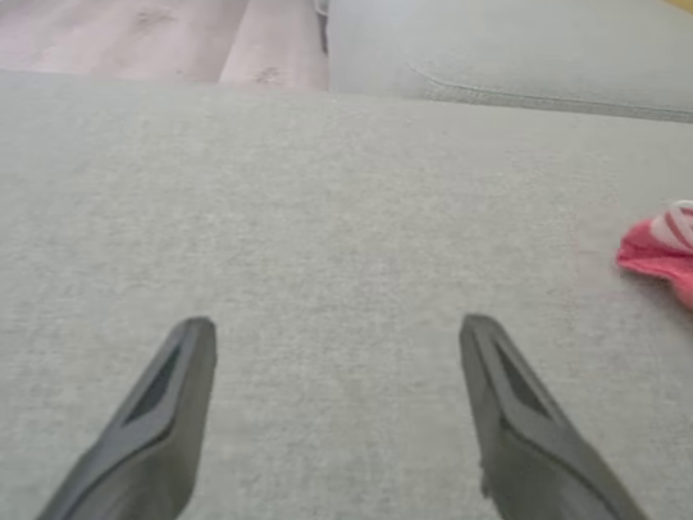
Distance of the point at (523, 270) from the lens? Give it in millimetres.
253

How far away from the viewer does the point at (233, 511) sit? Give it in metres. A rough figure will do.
0.16

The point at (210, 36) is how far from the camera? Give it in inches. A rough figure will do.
71

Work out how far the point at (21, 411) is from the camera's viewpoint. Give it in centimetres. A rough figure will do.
17

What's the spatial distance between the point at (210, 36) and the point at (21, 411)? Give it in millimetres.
1795

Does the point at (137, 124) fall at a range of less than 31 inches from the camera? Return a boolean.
True

